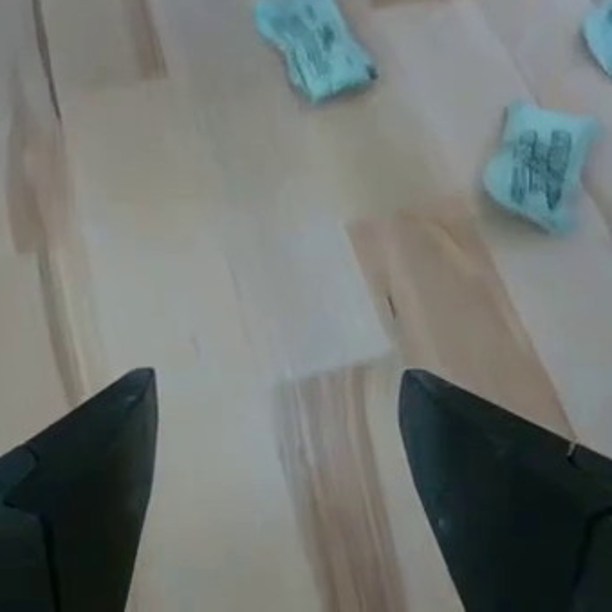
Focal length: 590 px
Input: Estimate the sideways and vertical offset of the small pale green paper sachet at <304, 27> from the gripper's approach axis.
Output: Shift 2.0 centimeters to the right and 7.5 centimeters up.
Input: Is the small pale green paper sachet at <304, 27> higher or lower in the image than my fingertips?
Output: In the image, the small pale green paper sachet at <304, 27> appears higher than the fingertips.
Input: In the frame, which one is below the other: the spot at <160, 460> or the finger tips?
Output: The spot at <160, 460> appears below the finger tips in the frame.
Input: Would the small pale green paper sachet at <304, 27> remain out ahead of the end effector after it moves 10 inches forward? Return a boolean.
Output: false
